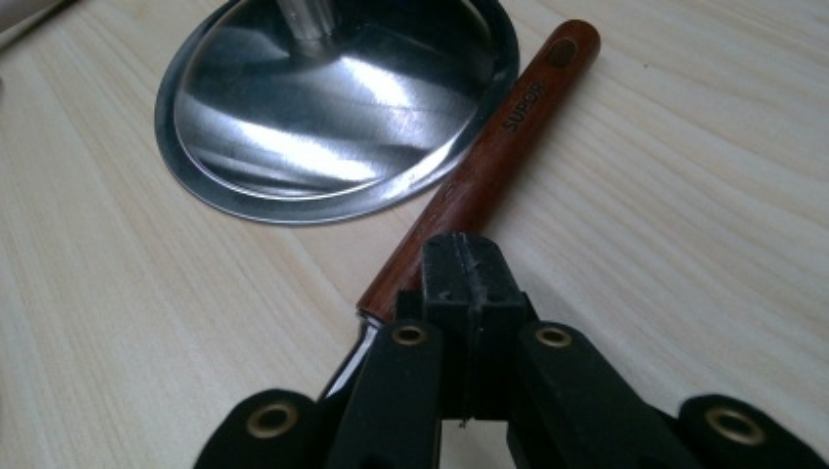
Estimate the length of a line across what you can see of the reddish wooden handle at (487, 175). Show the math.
Actual size ≈ 1.6 cm
Edge pixels: (463, 158), (506, 189)
Size in pixels = √((506 − 463)² + (189 − 158)²) = 53 px
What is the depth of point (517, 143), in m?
0.134
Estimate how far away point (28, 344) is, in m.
0.135
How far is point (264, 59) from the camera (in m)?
0.171
